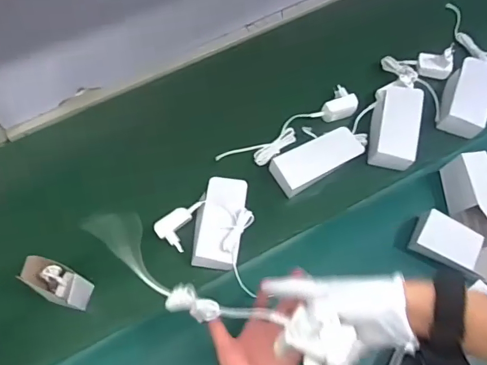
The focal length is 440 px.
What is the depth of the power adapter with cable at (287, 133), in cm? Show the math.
Opposite edges: (218, 160), (345, 87)
True size ≈ 25.7 cm
Apparent size = √((345 - 218)² + (160 - 87)²) = 146 px
Depth = focal length · true size / apparent size = 440 · 25.7 / 146 = 77.5 cm
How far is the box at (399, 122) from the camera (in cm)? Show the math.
Opposite edges: (399, 84), (387, 169)
True size ≈ 14.9 cm
Apparent size = √((399 - 387)² + (169 - 84)²) = 86 px
Depth = focal length · true size / apparent size = 440 · 14.9 / 86 = 76.2 cm
